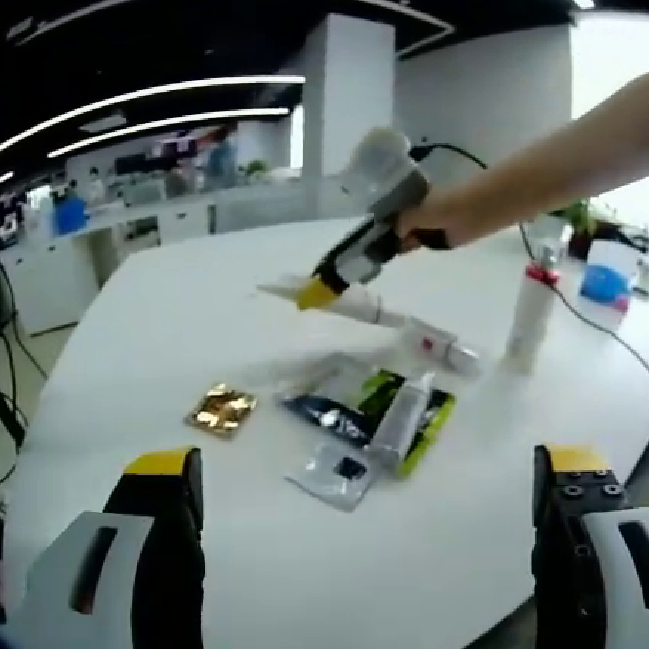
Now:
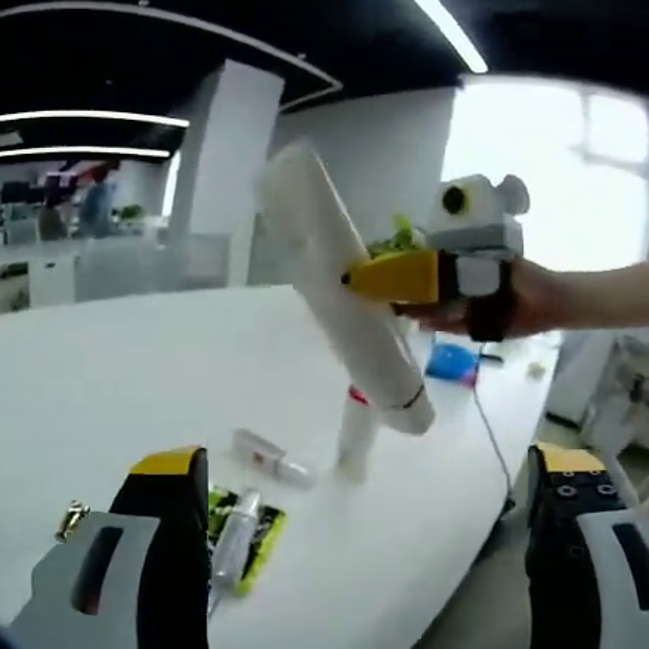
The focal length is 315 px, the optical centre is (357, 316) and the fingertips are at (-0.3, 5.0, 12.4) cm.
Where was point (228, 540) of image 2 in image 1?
[400, 413]
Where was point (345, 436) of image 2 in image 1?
[518, 326]
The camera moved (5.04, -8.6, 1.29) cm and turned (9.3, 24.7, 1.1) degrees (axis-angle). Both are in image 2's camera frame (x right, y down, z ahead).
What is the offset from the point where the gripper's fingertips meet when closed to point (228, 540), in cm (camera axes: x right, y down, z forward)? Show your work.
In image 1: (400, 413)
Lens distortion: too large to triangulate
Depth ≈ 22.0 cm
Right of the camera ≈ -12.1 cm
Down from the camera ≈ 20.9 cm
Offset = (right, down, depth) - fingertips = (-12.1, 20.9, 22.0) - (-0.3, 5.0, 12.4) = (-11.8, 15.9, 9.6) cm
Would closing now pinch that exact spot? no
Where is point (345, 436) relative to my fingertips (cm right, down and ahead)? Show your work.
In image 1: (518, 326)
Lens distortion: too large to triangulate
Depth ≈ 37.4 cm
Right of the camera ≈ -1.6 cm
Down from the camera ≈ 15.0 cm
Offset = (right, down, depth) - fingertips = (-1.6, 15.0, 37.4) - (-0.3, 5.0, 12.4) = (-1.3, 10.0, 25.0) cm
Would closing now pinch that exact spot? no
